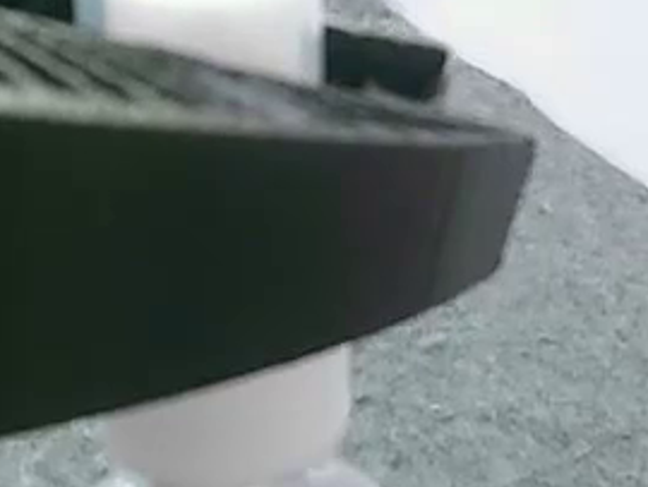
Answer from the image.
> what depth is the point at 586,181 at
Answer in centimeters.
Roughly 52.6 centimeters
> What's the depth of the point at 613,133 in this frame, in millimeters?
Roughly 537 millimeters
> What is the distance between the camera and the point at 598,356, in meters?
Roughly 0.426 meters
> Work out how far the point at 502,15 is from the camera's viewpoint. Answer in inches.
Roughly 22.3 inches
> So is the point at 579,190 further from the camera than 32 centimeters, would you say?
Yes
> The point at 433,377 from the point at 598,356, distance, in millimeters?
Roughly 75 millimeters
